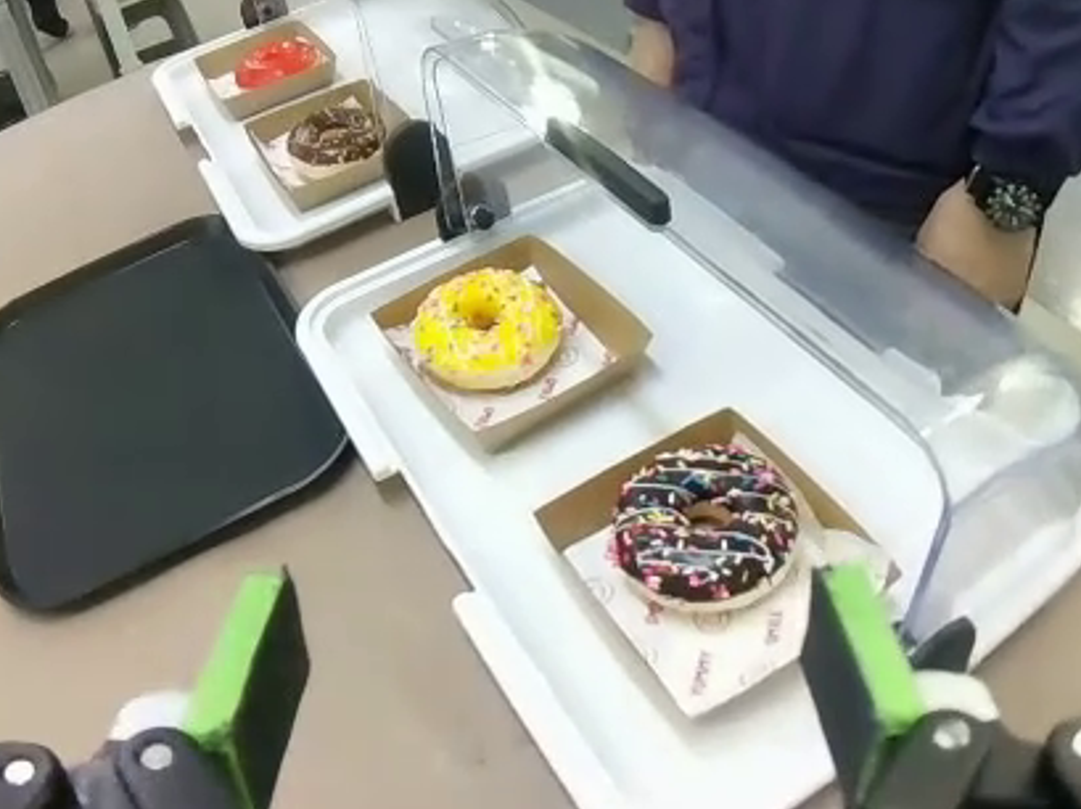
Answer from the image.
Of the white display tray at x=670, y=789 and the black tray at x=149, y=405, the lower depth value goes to the white display tray.
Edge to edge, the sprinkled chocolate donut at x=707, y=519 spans 8.9 cm.
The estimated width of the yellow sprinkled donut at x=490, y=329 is 9.2 cm.
